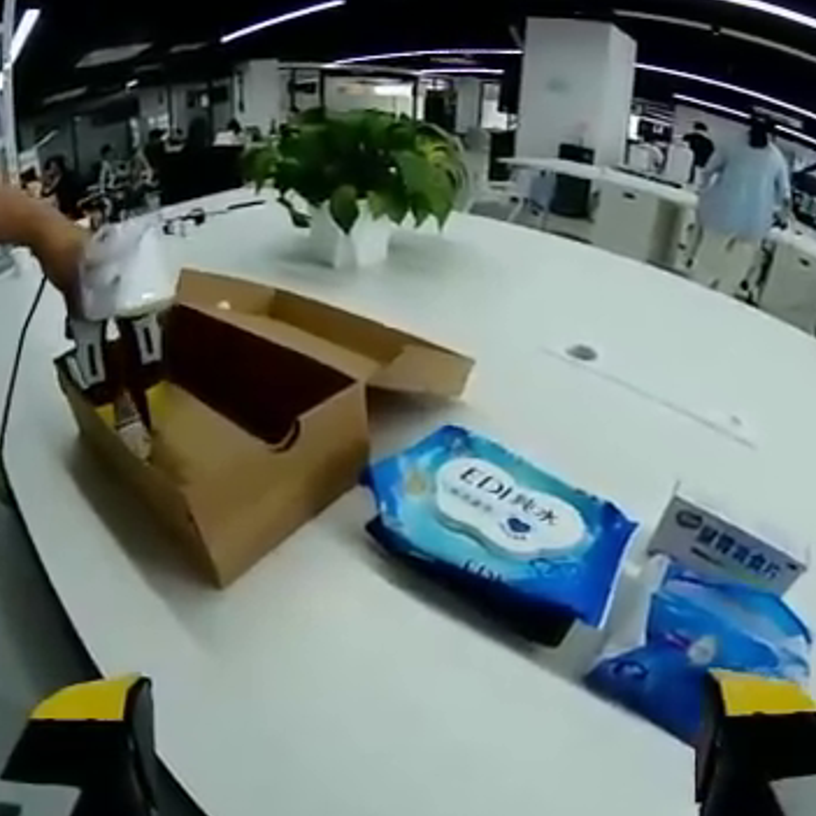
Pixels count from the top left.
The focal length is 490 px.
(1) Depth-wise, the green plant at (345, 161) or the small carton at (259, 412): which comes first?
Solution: The small carton, it seems.
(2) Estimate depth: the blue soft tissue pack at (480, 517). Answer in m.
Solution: It's 0.310 m away.
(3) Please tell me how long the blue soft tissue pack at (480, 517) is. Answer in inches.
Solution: It's about 6.9 in long.
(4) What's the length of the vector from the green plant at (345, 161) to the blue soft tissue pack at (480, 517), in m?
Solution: I get 0.617 m.
